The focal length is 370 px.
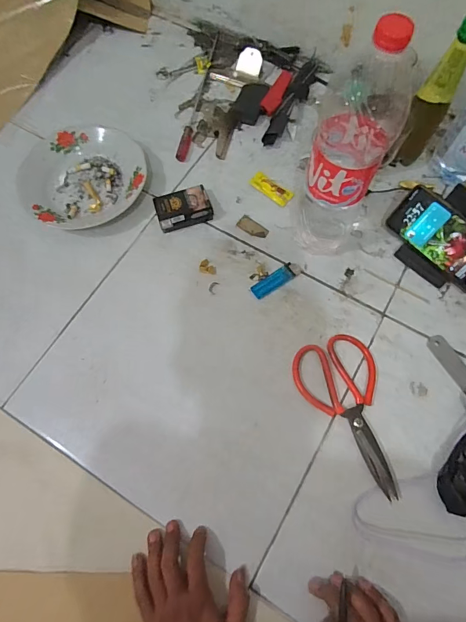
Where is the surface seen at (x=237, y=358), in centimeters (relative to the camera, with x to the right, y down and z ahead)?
(0.6, 6.9, 53.5)

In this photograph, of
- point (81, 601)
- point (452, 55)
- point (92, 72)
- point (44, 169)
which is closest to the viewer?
point (81, 601)

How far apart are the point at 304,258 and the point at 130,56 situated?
584 millimetres

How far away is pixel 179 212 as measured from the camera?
0.597 metres

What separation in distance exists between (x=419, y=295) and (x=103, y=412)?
1.627ft

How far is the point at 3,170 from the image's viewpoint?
608mm

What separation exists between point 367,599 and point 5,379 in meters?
0.544

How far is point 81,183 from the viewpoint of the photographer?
2.118 ft

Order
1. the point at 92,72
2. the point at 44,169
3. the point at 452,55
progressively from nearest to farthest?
the point at 452,55
the point at 44,169
the point at 92,72

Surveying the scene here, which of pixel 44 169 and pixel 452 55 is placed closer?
pixel 452 55

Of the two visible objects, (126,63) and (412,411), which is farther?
(126,63)

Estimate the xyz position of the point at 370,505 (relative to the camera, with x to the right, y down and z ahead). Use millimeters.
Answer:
(173, 243, 467)

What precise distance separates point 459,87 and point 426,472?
538 millimetres

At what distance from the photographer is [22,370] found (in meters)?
0.541

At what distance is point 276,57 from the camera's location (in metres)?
0.754

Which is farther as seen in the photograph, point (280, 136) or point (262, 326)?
point (280, 136)

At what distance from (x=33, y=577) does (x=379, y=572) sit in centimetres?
40.8

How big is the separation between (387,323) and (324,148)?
27.6cm

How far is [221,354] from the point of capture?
0.539m

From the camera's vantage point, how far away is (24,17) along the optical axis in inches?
28.46

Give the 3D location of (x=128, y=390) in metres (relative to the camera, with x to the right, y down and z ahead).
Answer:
(-0.147, 0.113, 0.527)

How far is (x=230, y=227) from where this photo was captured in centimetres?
62.3

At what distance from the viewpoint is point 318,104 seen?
26.98 inches
